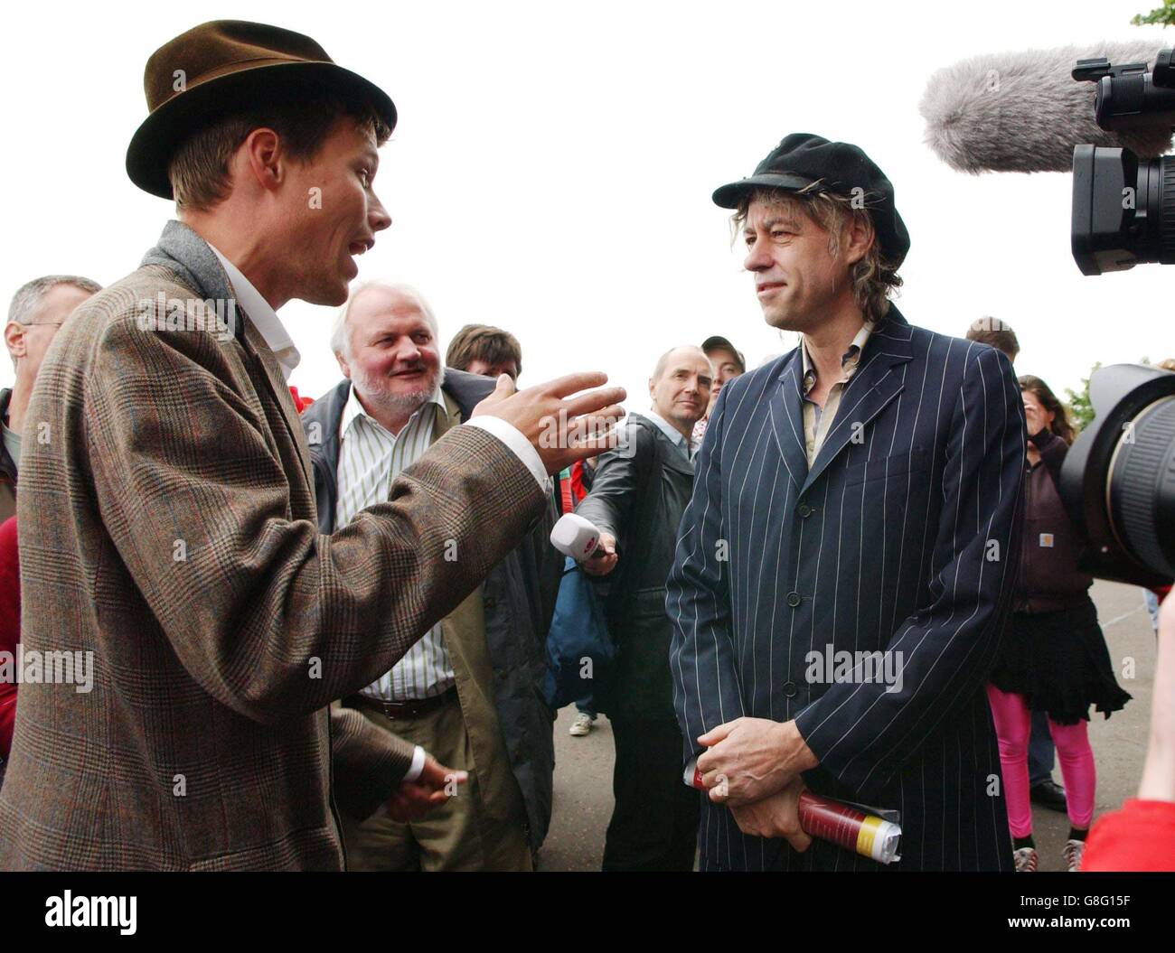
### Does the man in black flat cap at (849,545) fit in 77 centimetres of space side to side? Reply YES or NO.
YES

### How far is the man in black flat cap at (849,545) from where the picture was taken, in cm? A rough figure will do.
I'd say 169 centimetres.

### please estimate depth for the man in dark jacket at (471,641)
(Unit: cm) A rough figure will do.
The camera is 217 centimetres from the man in dark jacket at (471,641).

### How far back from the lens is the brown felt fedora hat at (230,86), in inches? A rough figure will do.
The camera is 56 inches from the brown felt fedora hat at (230,86).

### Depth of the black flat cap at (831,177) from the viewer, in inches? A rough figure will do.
71 inches from the camera.

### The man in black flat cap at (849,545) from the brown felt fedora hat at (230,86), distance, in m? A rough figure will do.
It comes to 0.98 metres.

